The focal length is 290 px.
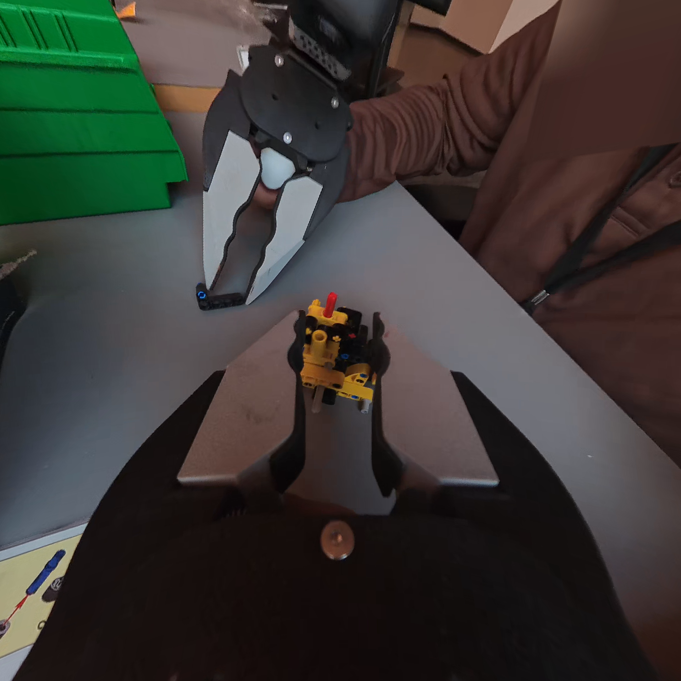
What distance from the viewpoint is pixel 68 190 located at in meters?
0.215

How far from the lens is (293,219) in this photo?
8.12 inches

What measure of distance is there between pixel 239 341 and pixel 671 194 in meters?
0.326

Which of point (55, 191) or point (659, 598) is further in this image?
point (55, 191)

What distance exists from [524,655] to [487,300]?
282mm

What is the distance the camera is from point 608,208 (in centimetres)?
23.0

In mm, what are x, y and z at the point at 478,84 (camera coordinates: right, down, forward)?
(158, -293, 327)

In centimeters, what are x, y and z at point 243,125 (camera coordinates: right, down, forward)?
(-6.3, -13.8, 18.4)

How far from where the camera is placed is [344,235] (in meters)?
0.292

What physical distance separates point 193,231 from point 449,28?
19.751 ft

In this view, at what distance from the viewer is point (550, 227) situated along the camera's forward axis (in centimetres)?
27.2

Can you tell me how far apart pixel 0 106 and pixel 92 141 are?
0.135 ft

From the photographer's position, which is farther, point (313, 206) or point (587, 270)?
point (587, 270)

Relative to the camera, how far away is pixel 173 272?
223 millimetres

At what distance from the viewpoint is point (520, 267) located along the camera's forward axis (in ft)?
0.996

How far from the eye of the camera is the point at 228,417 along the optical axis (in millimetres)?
77

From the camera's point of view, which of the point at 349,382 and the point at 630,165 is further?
the point at 630,165

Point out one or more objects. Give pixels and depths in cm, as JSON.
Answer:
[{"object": "grey table", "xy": [110, 350], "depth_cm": 18.0}, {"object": "green bin", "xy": [74, 122], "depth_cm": 18.5}]
